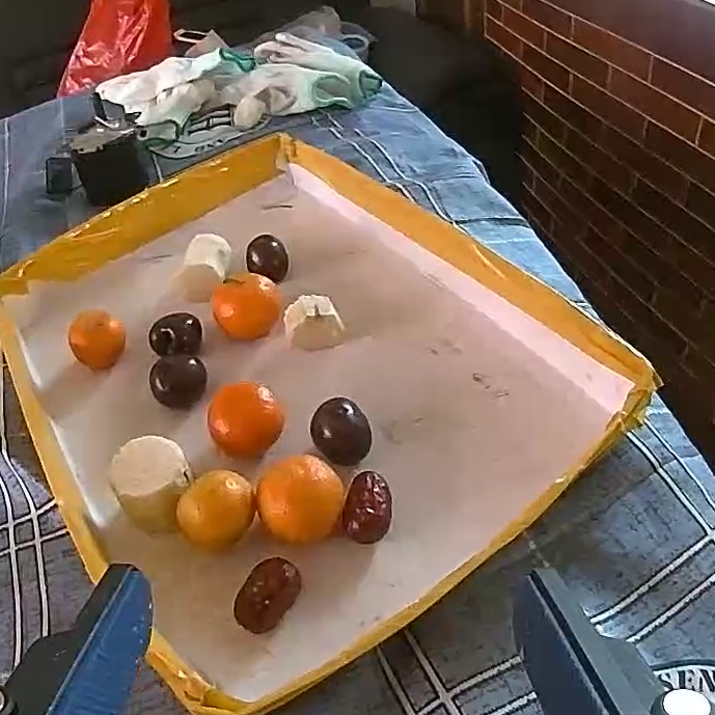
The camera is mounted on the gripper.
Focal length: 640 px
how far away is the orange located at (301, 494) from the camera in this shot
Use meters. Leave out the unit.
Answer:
0.250
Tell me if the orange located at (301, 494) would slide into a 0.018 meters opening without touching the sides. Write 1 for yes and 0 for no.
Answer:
0
